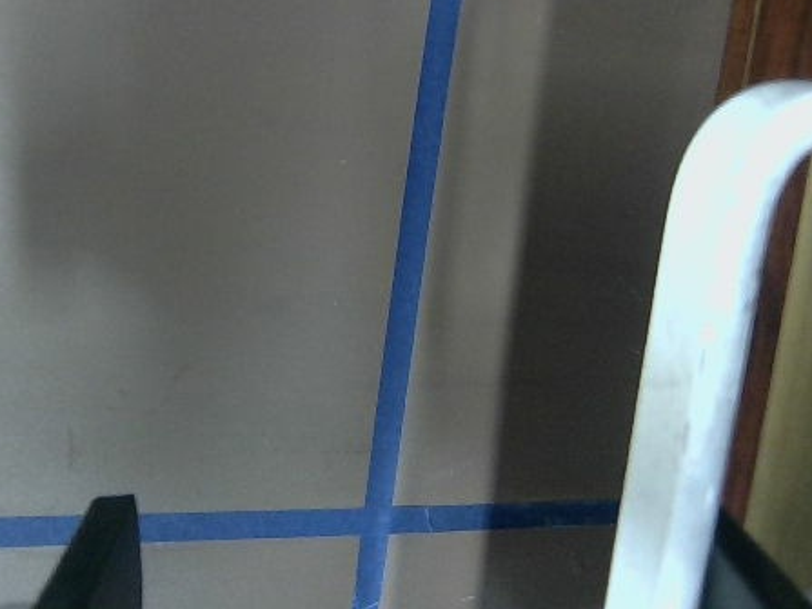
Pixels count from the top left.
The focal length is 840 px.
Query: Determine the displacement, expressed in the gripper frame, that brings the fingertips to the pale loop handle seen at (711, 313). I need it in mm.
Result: right: 50; up: 43; back: 20
